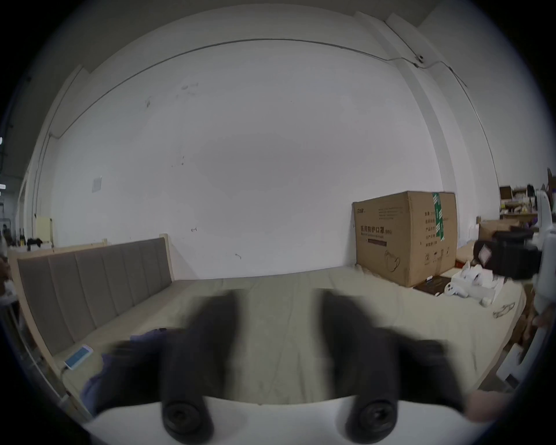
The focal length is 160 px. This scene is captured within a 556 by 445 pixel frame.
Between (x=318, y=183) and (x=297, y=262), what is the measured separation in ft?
2.065

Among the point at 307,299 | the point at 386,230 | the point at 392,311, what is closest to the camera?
the point at 392,311

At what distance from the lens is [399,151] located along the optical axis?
4.197ft

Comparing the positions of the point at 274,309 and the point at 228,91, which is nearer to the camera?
the point at 274,309

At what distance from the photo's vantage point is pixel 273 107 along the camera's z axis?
120.1cm

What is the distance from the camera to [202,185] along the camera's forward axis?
46.01 inches

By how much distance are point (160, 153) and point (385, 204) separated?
177.9cm

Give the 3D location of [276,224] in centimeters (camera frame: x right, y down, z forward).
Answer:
(-1.1, 1.2, 120.6)

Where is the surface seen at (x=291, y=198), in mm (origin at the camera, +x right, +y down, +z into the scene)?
(97, -186, 1213)

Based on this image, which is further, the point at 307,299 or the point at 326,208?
the point at 326,208

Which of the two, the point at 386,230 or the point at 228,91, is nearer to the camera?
the point at 386,230

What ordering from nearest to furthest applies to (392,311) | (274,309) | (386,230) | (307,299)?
(392,311) → (274,309) → (307,299) → (386,230)

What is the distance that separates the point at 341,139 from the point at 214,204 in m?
1.183

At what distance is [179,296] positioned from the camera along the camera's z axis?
2.675 feet

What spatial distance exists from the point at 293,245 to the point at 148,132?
1752 mm

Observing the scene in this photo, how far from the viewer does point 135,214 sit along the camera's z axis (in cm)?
112.4

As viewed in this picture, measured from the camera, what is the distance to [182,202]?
1.158 m

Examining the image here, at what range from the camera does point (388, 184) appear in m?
1.269

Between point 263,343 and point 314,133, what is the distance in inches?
56.23

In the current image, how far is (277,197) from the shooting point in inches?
47.49

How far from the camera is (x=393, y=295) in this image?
1.990 feet

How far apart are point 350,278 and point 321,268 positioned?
32.5 cm

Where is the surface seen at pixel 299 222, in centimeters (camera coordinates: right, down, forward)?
(15.7, -0.5, 121.7)
